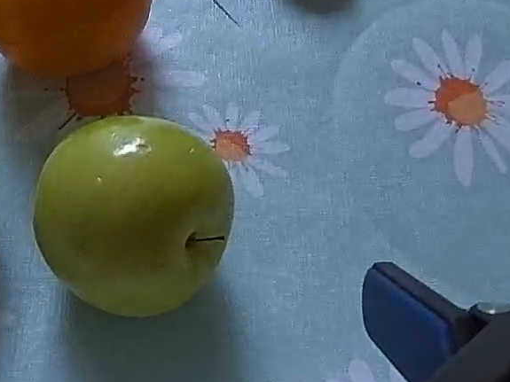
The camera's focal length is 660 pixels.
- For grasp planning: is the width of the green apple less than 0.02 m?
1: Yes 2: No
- 2: No
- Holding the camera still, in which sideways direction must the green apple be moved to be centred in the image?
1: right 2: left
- 1: right
